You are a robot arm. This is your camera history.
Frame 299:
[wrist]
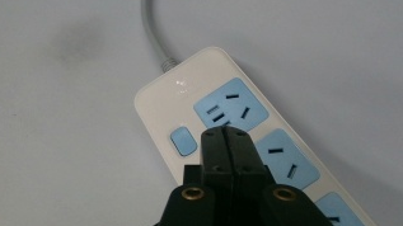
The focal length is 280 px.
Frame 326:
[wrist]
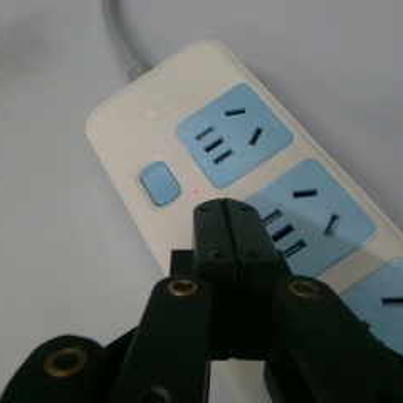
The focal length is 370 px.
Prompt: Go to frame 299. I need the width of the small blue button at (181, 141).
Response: 12mm

